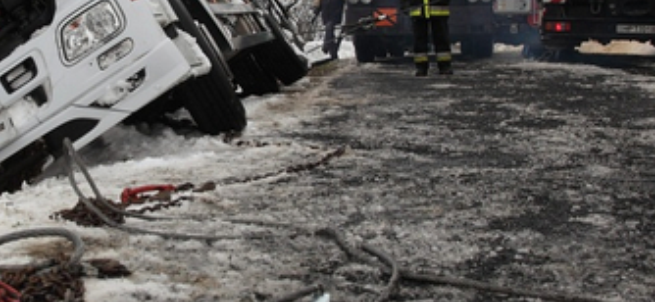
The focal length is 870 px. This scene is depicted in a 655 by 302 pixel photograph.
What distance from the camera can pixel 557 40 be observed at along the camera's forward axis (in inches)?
498

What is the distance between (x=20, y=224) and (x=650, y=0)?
10.3 meters

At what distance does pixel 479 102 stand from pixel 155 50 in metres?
3.87

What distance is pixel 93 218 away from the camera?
11.6ft

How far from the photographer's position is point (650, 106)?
7171 mm

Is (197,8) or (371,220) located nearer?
(371,220)

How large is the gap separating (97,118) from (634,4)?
9.34 m

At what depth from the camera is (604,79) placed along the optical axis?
9947 mm

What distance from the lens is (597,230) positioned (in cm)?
341

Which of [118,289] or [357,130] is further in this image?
[357,130]

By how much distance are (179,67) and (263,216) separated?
4.14ft

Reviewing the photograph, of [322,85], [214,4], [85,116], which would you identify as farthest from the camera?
[322,85]

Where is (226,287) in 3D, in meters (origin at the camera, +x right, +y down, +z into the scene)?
(-0.31, 0.42, 2.71)

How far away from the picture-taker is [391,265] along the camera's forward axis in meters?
2.82

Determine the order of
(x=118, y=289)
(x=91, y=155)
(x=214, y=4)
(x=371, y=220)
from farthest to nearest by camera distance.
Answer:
(x=214, y=4), (x=91, y=155), (x=371, y=220), (x=118, y=289)

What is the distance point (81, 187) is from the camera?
4385 mm

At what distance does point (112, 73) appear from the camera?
4.47m

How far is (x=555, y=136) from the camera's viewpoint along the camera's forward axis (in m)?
5.71

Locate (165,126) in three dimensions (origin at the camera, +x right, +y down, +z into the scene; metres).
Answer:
(-1.12, -0.17, 5.99)

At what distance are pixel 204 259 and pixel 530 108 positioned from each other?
15.4 feet

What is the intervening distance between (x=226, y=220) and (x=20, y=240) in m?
0.82

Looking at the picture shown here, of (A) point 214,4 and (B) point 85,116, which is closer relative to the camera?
(B) point 85,116

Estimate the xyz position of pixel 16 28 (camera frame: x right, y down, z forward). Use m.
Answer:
(-1.77, -0.70, 4.75)
